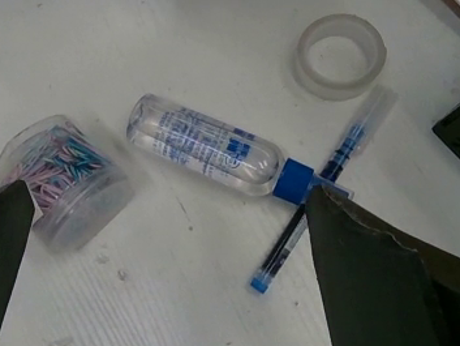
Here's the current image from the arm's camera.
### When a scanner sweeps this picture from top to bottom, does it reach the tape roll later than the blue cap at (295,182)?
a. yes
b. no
b

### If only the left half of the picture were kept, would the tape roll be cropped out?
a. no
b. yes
b

